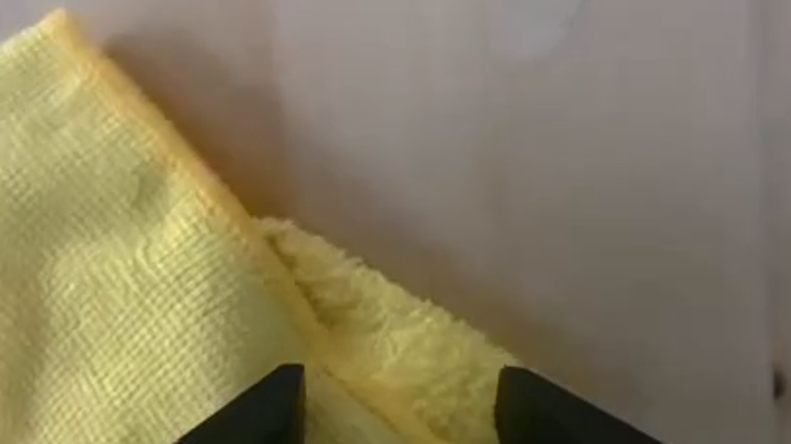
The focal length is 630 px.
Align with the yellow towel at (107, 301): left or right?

left

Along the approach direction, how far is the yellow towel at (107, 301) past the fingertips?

1.3 centimeters

